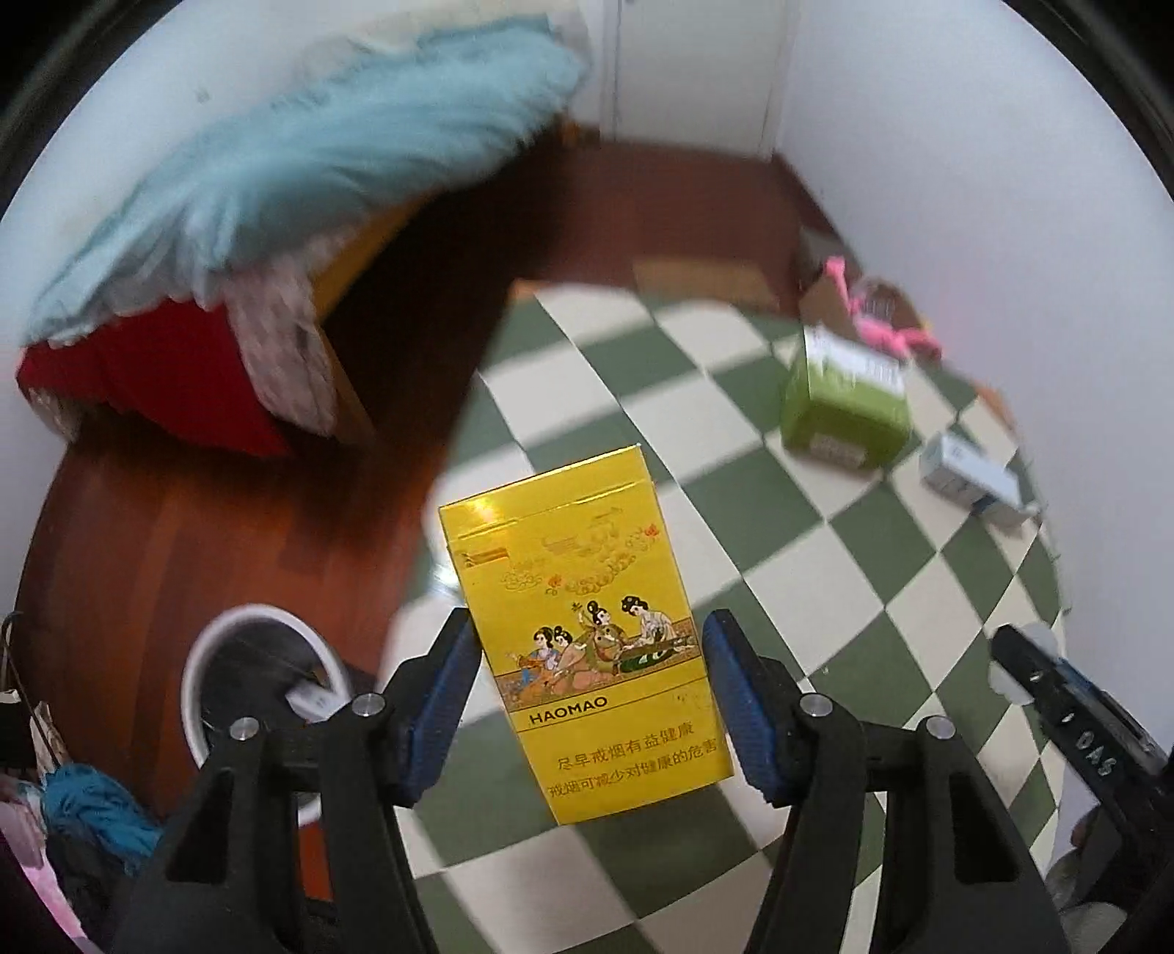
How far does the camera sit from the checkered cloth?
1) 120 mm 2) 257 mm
2)
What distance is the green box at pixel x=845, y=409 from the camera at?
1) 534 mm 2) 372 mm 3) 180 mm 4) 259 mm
4)
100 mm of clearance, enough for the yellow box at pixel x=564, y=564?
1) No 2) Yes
2)
